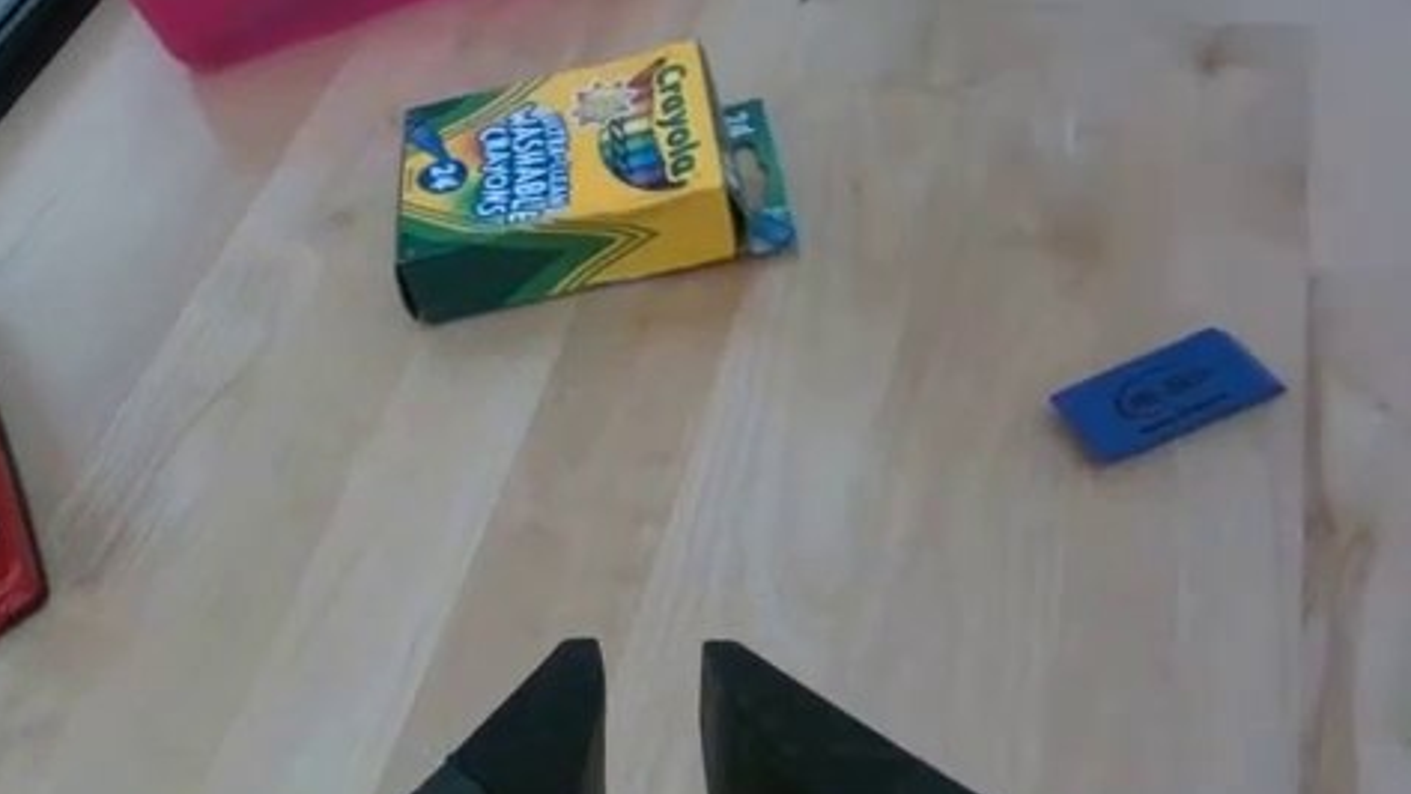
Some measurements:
Regardless of distance from the camera, is the small blue eraser or the green-yellow crayon box bigger?
the green-yellow crayon box
